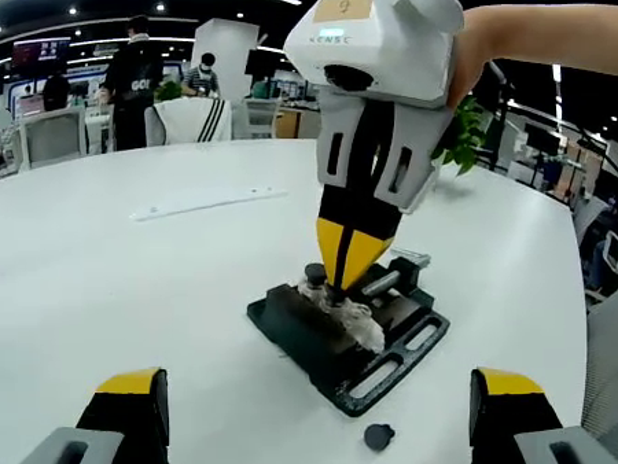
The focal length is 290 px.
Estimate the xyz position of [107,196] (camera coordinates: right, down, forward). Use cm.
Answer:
(-38.4, -7.3, 45.8)

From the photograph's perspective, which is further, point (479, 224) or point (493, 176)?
point (493, 176)

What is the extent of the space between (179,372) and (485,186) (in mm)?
1240

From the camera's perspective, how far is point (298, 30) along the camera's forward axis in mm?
103

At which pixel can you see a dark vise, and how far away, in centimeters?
(338,337), 17.9 centimeters

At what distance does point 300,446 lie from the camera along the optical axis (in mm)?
142

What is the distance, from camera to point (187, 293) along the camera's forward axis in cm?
26.3

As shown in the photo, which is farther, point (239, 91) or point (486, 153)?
point (239, 91)

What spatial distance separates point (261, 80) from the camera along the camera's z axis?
3715 mm

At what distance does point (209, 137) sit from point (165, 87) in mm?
2147

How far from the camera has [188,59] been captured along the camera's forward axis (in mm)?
4722

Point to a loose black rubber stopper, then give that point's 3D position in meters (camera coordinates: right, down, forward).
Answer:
[379, 437], at (0.043, 0.124, 0.141)

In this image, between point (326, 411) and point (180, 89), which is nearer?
point (326, 411)

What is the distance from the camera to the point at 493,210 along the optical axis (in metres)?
0.711

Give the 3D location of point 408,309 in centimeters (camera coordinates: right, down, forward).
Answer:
(8.9, 6.8, 24.2)

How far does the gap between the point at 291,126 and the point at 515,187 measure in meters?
4.459

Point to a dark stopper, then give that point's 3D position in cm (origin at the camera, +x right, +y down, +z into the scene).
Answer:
(316, 275), at (0.5, 3.1, 20.8)

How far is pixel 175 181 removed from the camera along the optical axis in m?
0.561

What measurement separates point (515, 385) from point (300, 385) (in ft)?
0.492

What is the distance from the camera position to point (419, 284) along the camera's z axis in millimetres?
325

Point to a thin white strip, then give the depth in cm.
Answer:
[209, 202], 47.8 cm
